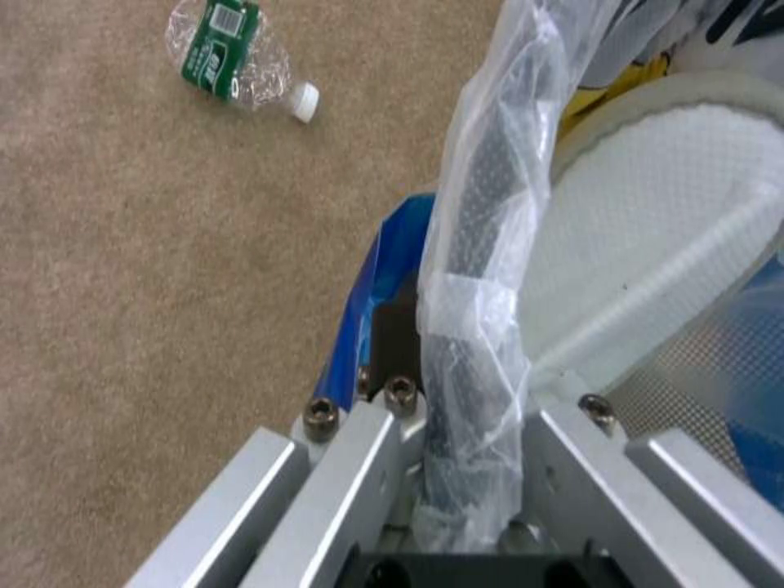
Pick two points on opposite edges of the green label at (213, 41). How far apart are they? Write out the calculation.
Actual size ≈ 5.5 cm
Opposite edges: (195, 34), (246, 54)
Size in the image = √((246 − 195)² + (54 − 34)²) = 55 px
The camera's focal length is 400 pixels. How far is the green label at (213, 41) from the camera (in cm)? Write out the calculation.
Depth = focal length × actual size ÷ size in the image = 400 × 5.5 ÷ 55 = 40.0 cm
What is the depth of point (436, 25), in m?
0.535
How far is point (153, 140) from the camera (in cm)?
40.7
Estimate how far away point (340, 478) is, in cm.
7.2
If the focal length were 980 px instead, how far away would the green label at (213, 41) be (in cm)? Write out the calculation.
Depth = focal length × actual size ÷ size in the image = 980 × 5.5 ÷ 55 = 98.0 cm
